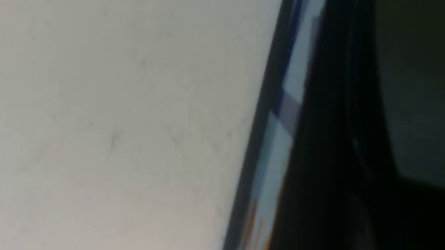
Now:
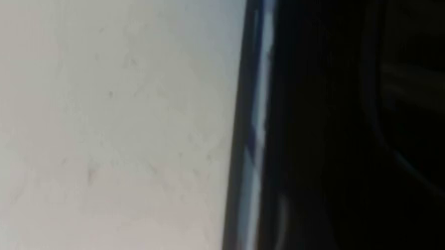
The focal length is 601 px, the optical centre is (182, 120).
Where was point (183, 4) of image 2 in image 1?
out of view
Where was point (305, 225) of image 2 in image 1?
on the gripper
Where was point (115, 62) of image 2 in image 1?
[152, 33]
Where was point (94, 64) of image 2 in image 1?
[132, 33]
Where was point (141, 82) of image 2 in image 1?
[174, 55]
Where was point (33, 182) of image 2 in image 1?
[59, 139]
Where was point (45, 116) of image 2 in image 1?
[78, 78]
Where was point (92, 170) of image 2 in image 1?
[118, 134]
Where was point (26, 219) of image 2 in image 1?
[48, 175]
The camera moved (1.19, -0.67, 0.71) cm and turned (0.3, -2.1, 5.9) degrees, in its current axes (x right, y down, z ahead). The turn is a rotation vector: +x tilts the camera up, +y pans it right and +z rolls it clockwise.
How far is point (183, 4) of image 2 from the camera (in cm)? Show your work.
Match in image 1: out of view, so can't triangulate
Depth: about 14.3 cm
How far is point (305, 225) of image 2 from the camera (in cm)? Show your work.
Match in image 1: it moves with the camera, so can't triangulate
Depth: about 9.3 cm
